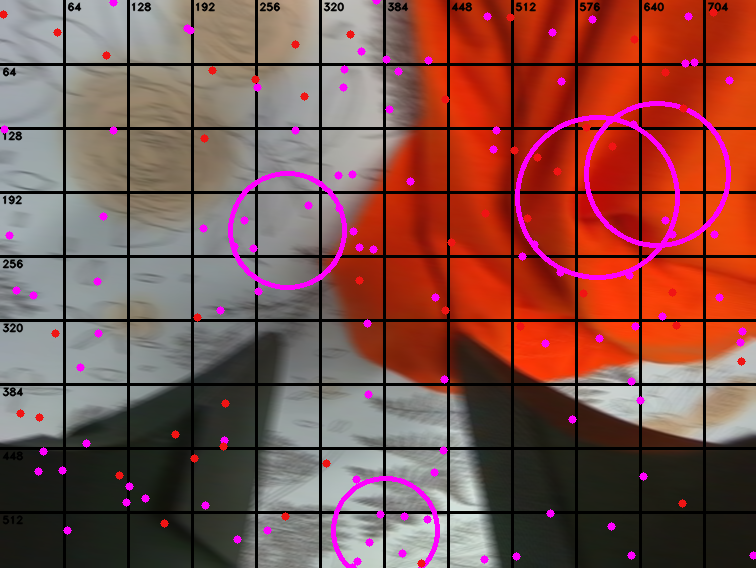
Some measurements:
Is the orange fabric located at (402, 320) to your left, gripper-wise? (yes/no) no
